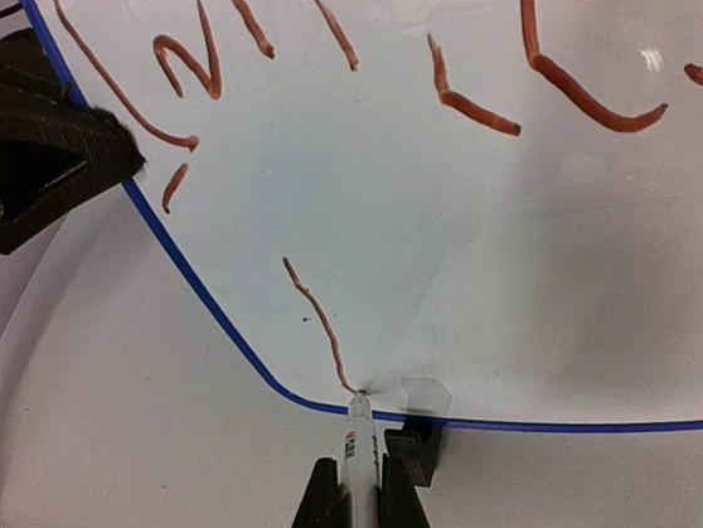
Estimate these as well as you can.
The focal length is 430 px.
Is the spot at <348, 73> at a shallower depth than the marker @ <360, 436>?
Yep.
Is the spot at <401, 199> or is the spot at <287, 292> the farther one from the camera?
spot at <287, 292>
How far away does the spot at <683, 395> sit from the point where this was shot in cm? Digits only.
10.6
